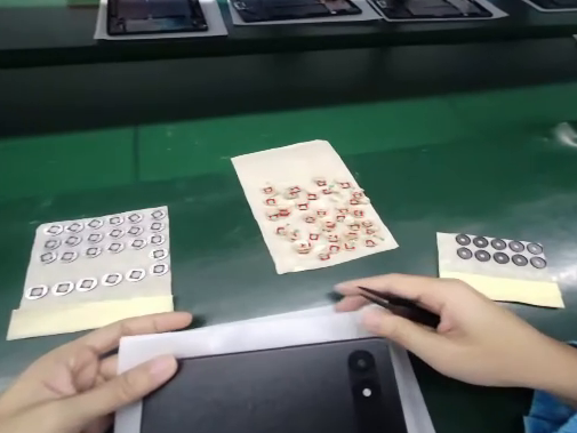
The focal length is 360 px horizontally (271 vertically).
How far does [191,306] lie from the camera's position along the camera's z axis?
1.120 feet

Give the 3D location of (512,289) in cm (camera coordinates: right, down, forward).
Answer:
(20.9, 9.0, 33.9)

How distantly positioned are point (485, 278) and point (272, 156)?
0.28m

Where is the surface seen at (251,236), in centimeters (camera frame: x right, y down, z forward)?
(-3.5, 2.3, 37.4)

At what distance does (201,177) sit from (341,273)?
0.665 ft

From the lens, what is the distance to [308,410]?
25.0cm

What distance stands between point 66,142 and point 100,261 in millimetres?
212

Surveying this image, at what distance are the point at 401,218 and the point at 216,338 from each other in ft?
0.73

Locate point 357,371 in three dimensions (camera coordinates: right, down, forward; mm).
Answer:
(45, 126, 251)

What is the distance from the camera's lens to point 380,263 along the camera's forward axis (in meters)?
0.36

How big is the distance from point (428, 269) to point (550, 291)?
11.5cm

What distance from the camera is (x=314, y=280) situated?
0.35 m

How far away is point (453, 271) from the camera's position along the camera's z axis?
0.35m

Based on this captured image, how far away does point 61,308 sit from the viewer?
0.34 metres

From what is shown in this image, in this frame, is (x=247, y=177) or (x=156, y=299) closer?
(x=156, y=299)

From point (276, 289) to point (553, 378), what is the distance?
212 mm

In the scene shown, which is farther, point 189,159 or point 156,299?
point 189,159

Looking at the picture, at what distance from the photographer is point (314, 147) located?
1.417ft

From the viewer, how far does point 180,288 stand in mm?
351

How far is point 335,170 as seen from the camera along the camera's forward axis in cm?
41.2
